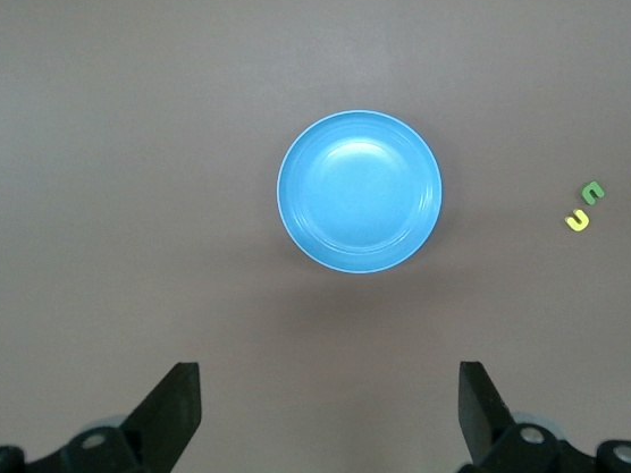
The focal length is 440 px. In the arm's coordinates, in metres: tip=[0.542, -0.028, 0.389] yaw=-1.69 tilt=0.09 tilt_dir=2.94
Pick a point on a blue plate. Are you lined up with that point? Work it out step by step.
Blue plate: pixel (358, 191)
Where the gripper would land: (352, 199)
Error right in the image ≈ 0.007 m
Error up in the image ≈ 0.011 m
Image right, in the arm's axes = (cos(yaw), sin(yaw)) = (cos(-1.69), sin(-1.69)) = (-0.119, -0.993)
Image up, in the arm's axes = (-sin(yaw), cos(yaw)) = (0.993, -0.119)
Move = error right × image right + error up × image up = 0.007 × (-0.119, -0.993) + 0.011 × (0.993, -0.119) = (0.010, -0.008) m
Goal = tip + move = (0.542, -0.028) + (0.010, -0.008) = (0.552, -0.036) m
Length of the move = √(0.010² + (-0.008)²) = 0.013 m
Lined up (within 0.02 m)? 0.013 < 0.02, so yes
